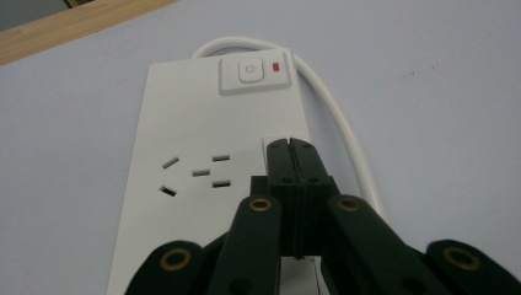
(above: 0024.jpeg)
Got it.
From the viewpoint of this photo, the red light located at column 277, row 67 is 146 millimetres away.
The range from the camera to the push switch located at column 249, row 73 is 144 millimetres.
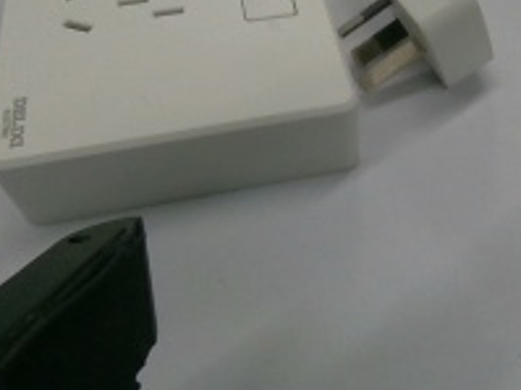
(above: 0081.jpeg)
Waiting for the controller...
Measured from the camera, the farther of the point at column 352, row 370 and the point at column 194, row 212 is the point at column 194, row 212.
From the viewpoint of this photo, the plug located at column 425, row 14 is 141 millimetres away.
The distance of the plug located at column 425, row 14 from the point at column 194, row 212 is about 78 millimetres.
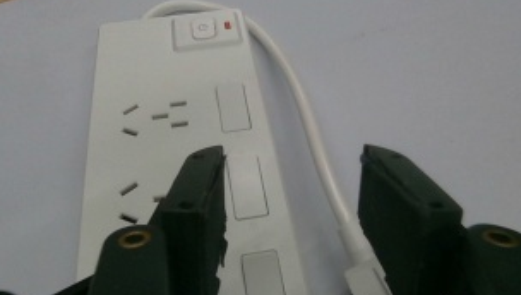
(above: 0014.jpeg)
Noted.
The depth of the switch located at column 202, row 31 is 210 millimetres.
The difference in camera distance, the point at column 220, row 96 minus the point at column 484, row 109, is -30 millimetres.
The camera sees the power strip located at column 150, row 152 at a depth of 169 millimetres.
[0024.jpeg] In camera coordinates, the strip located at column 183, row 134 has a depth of 131 millimetres.
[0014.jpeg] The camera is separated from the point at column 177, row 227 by 74 millimetres.
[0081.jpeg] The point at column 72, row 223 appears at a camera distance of 155 millimetres.
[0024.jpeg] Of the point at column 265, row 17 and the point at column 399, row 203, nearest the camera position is the point at column 399, row 203.
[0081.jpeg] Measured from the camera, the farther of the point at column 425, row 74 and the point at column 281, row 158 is the point at column 425, row 74.
